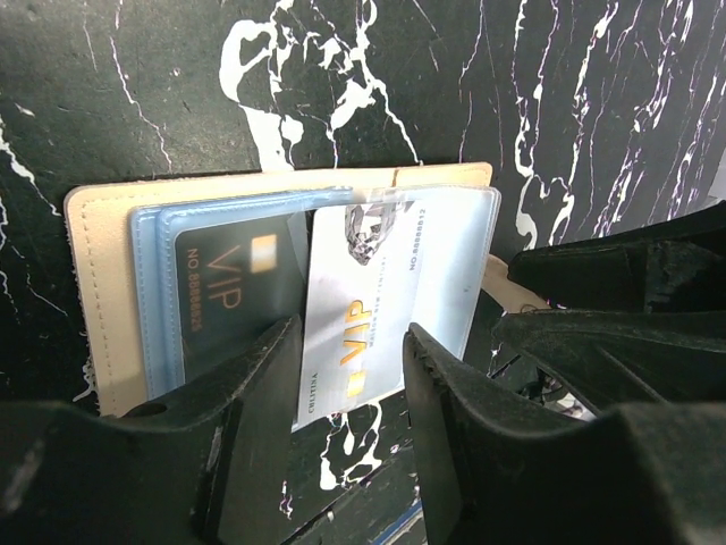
Is the point at (701, 122) farther from the camera than the point at (383, 435), or is it the other way around?
Answer:
the point at (701, 122)
Give me the depth of the point at (60, 172).
Answer:
9.9 cm
I need the actual distance from the point at (429, 353) to the point at (244, 361), not the on-screen one.
Answer:
4.5 cm
What depth would a depth sensor at the camera report for the point at (184, 367)?
Answer:
12.8 cm
Compute the norm of the vector from the point at (701, 122) to the point at (60, 172).
Answer:
47.4 cm
Where along the depth axis is the point at (244, 361), counting from the camera?
Answer:
10.5 cm
Tell me how far into the scene the point at (429, 353) sits, measured from the camera.
Answer:
11.2 cm
